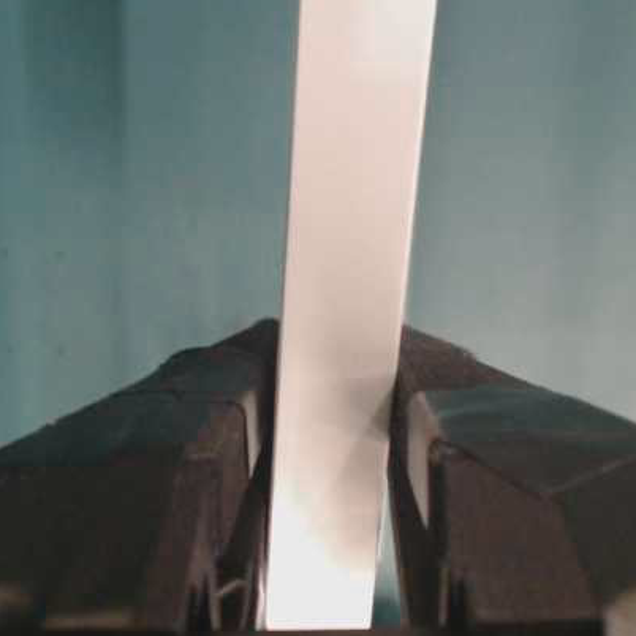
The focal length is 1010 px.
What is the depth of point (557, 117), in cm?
36.5
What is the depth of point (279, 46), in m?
0.35
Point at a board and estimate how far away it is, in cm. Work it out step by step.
Location: (359, 146)
Edge pixels: (285, 265), (406, 273)
Size in pixels = sqrt((406 - 285)**2 + (273 - 265)**2) = 121 px
Actual size ~ 1.5 cm
Distance from the camera = focal length * actual size / size in pixels = 1010 * 1.5 / 121 = 12.5 cm
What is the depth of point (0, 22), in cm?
35.2
